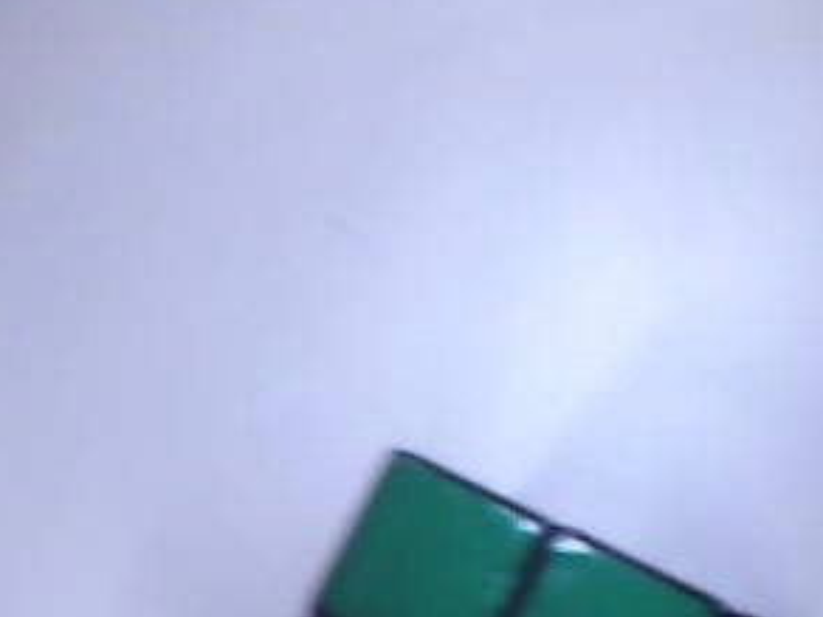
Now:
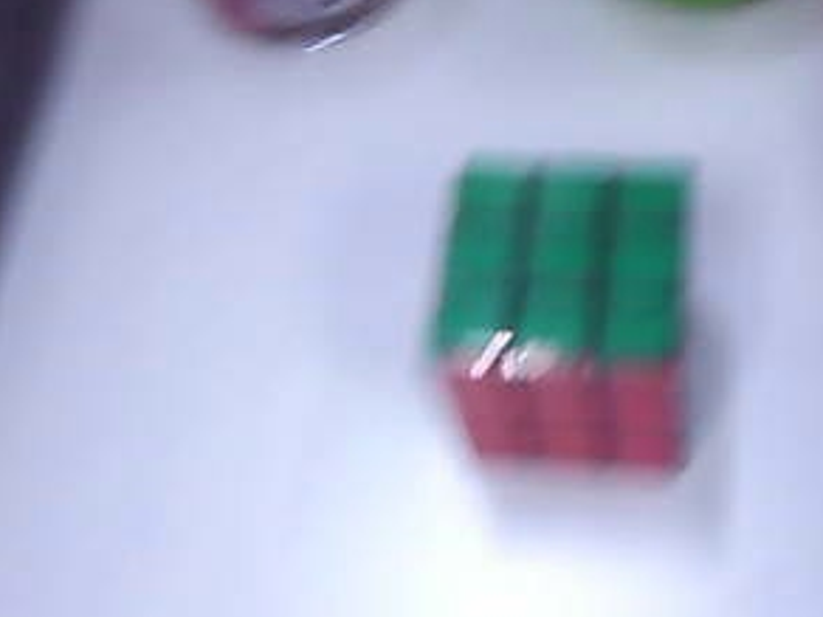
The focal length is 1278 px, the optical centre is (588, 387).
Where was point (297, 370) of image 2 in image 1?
hidden
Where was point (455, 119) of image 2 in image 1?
[748, 44]
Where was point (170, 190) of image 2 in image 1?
[189, 98]
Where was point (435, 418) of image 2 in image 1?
out of view
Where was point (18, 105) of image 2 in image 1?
out of view
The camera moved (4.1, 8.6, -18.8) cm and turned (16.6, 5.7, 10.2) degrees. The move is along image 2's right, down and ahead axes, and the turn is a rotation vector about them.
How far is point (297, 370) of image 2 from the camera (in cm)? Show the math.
In image 1: hidden, so can't triangulate
Depth ≈ 35.3 cm
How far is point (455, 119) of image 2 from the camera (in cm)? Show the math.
In image 1: (748, 44)
Lens distortion: small
Corrected for the turn = (748, 44) rotated by (-16.6, -5.7, -10.2) degrees = (588, 411)
Shift in y = 411 - 119 = 292 px
Pixels from centre = 411 - 387 = 24 px
Depth = (focal length × move down - pixels from centre × move ahead) / shift = (1278 × 8.6 - 24 × (-18.8)) / 292 = (10990.8 - (-451.2)) / 292 = 11442 / 292 = 39.2 cm
